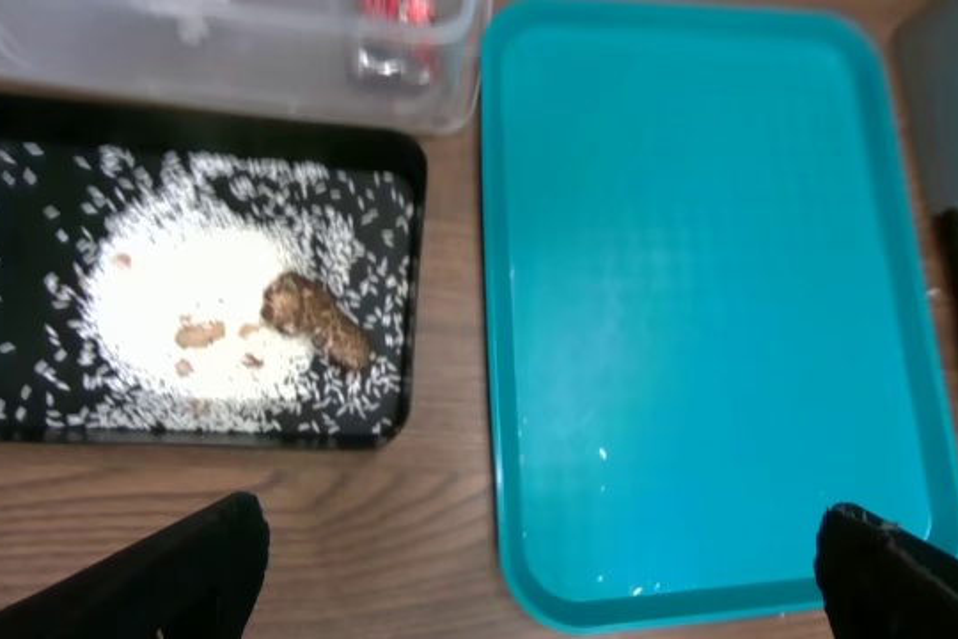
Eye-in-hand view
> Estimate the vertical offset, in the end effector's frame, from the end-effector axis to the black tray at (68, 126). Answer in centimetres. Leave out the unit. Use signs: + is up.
2.8
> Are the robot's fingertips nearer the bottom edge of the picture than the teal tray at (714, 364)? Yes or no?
Yes.
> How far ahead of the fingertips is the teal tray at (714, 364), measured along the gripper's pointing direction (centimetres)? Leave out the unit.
25.5
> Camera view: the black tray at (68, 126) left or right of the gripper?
left
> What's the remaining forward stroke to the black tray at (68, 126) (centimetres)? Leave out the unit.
27.6
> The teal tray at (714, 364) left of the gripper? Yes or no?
No.
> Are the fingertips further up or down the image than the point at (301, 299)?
Down.
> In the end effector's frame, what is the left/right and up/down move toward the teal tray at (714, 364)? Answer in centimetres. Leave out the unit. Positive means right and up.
[11.0, -11.9]
